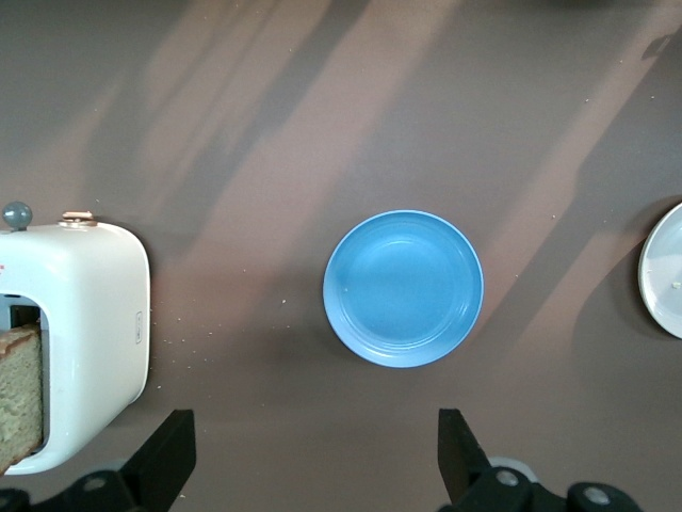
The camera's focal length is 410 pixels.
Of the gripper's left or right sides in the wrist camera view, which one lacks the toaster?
Right.
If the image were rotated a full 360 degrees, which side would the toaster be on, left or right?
Left.
